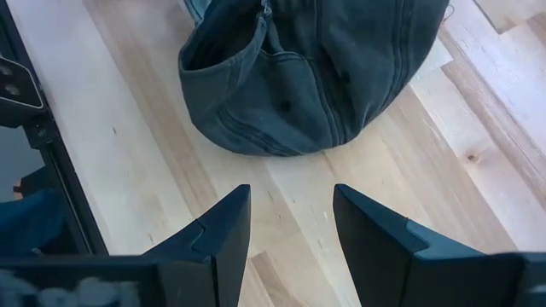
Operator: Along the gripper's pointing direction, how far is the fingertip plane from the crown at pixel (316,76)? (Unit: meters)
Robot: 0.118
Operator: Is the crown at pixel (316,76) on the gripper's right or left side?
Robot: right
